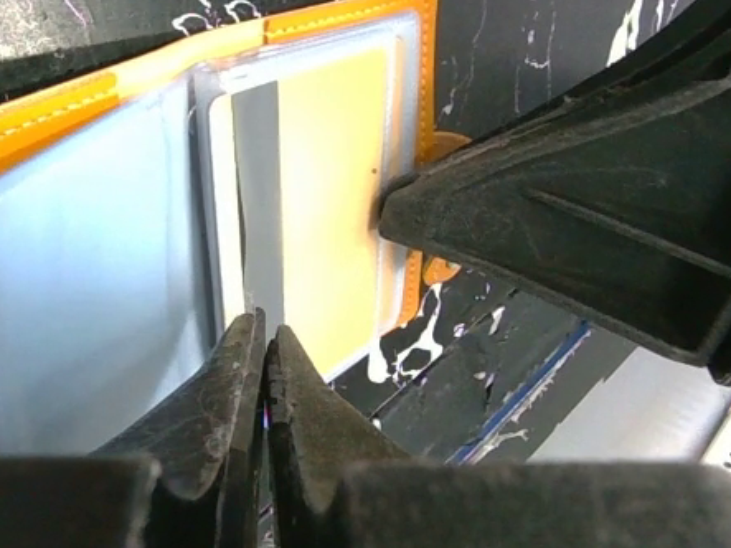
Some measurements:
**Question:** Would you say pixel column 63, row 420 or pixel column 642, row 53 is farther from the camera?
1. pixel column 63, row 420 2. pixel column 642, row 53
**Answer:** 2. pixel column 642, row 53

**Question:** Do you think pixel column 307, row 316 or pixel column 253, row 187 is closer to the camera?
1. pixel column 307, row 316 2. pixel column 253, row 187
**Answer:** 2. pixel column 253, row 187

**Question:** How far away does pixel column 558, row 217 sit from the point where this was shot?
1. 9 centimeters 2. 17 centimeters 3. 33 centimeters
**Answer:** 2. 17 centimeters

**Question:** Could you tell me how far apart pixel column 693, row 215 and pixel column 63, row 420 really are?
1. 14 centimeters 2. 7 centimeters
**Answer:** 1. 14 centimeters

